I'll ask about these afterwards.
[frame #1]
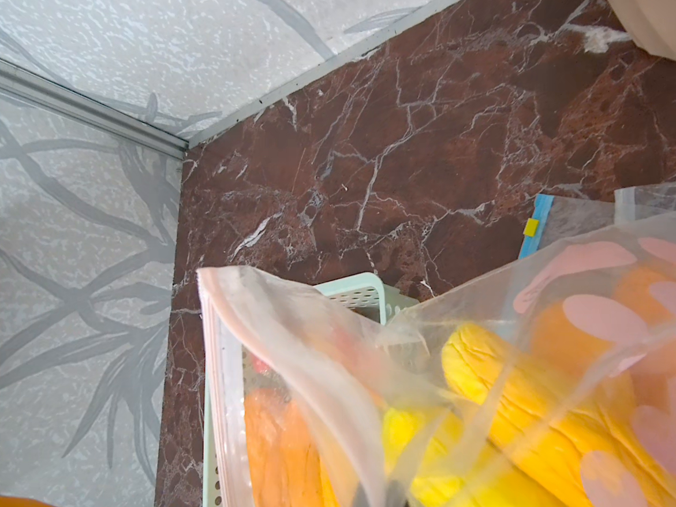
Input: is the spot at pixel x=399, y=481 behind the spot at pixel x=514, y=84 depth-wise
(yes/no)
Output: No.
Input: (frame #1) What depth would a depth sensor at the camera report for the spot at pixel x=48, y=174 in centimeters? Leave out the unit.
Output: 66.3
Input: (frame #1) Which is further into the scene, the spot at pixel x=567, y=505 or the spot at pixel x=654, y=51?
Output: spot at pixel x=654, y=51
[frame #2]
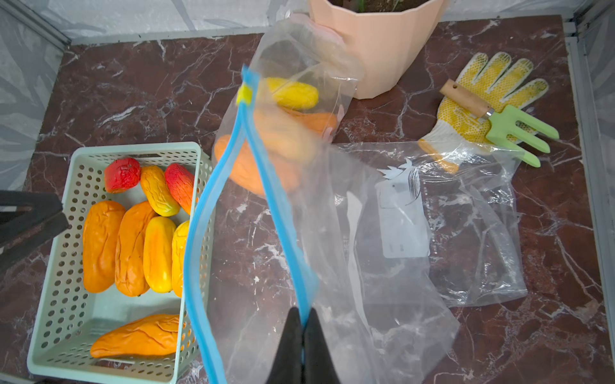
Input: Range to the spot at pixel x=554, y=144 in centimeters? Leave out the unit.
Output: 35.1
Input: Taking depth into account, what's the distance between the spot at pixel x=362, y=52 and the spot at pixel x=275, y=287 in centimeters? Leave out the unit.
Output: 36.3
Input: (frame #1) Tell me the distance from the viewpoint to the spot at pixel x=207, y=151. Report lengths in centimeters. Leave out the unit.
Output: 71.4
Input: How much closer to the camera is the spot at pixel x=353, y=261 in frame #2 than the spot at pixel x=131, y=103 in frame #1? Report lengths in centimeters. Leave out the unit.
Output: 33.9
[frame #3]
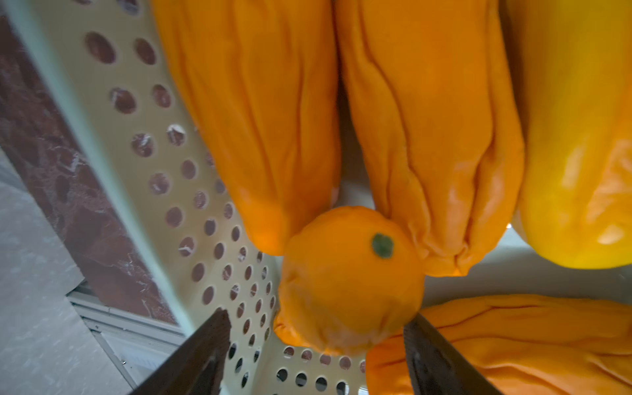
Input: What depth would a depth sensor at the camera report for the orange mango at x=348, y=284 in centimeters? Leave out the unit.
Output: 7.0
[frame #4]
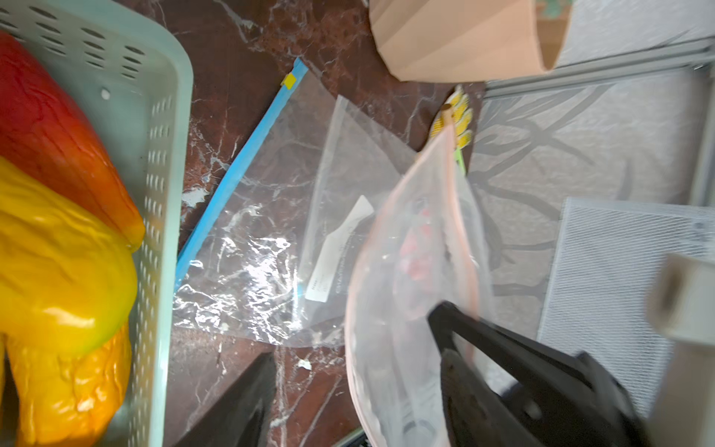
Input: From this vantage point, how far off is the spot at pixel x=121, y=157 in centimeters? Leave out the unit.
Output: 17.7
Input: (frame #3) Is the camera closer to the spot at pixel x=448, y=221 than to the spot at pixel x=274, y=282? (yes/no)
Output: Yes.
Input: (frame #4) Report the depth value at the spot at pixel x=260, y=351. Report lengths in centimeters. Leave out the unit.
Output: 28.5
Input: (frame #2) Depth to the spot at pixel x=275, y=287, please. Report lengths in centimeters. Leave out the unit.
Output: 37.6
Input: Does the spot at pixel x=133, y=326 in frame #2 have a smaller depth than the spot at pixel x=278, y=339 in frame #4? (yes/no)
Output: No.
